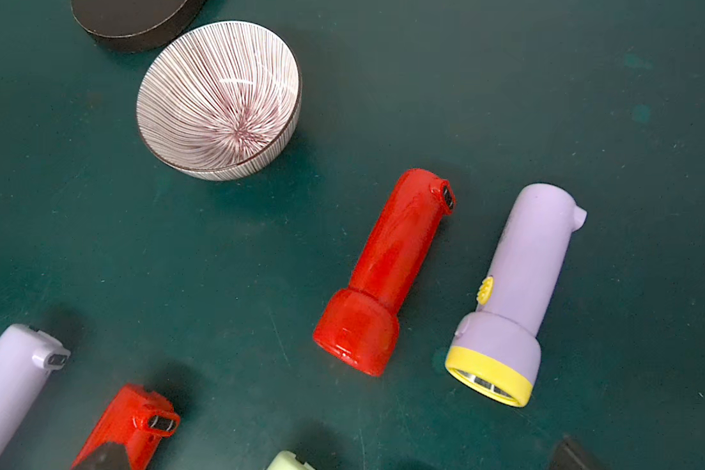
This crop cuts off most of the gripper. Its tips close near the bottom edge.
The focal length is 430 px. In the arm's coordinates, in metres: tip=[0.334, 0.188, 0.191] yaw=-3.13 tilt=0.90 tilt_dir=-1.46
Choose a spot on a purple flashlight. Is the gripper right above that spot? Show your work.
Purple flashlight: pixel (514, 286)
Going straight down, the gripper lands at: (367, 447)
Error right in the image ≈ 0.088 m
Error up in the image ≈ 0.080 m
Image right, in the arm's axes = (cos(yaw), sin(yaw)) = (cos(-3.13), sin(-3.13)) = (-1.000, -0.012)
Image up, in the arm's axes = (-sin(yaw), cos(yaw)) = (0.012, -1.000)
Move = error right × image right + error up × image up = 0.088 × (-1.000, -0.012) + 0.080 × (0.012, -1.000) = (-0.087, -0.081) m
New position = tip + move = (0.334, 0.188) + (-0.087, -0.081) = (0.247, 0.107) m
Distance to move = √((-0.087)² + (-0.081)²) = 0.119 m
Lined up (within 0.02 m)? 0.119 ≥ 0.02, so no
